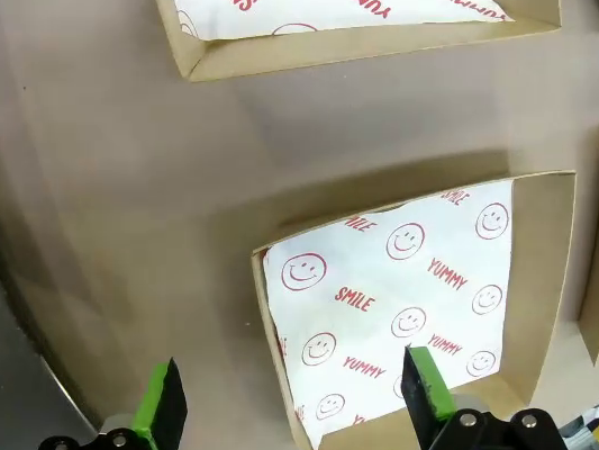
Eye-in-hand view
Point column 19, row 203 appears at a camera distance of 13.0cm.
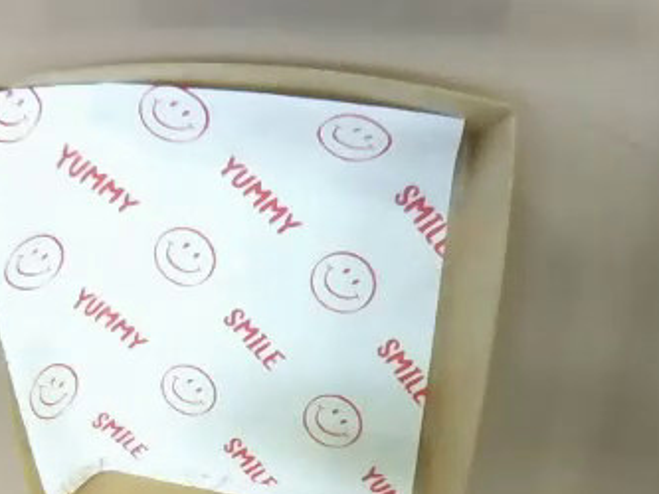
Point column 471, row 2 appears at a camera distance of 17.3cm.
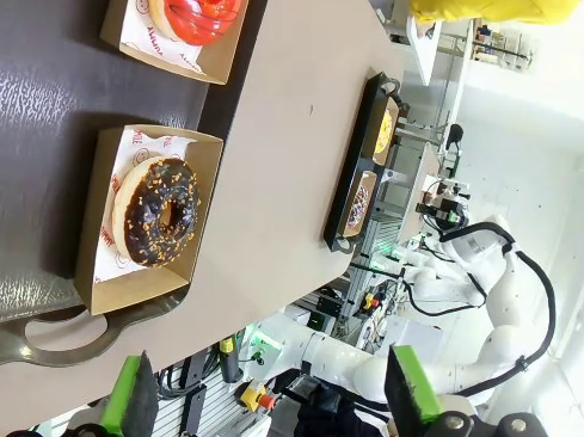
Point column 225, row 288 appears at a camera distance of 55.7cm.
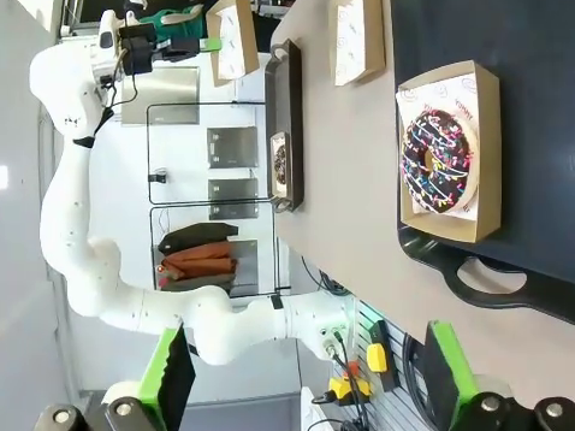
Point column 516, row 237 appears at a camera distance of 31.9cm.
